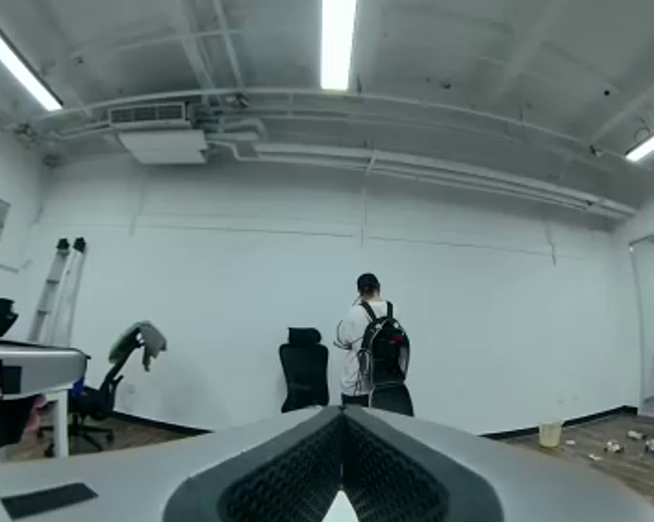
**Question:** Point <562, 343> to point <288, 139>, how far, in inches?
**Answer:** approx 151.5 in

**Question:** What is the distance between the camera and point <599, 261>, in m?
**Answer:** Roughly 2.802 m from the viewpoint.

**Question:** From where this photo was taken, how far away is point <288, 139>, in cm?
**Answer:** I'd say 278.0 cm.

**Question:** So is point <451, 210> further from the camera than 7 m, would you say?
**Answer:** no

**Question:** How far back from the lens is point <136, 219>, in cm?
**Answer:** Point <136, 219> sits about 274.9 cm away.

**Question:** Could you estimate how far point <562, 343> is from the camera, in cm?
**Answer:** That's 253.9 cm.

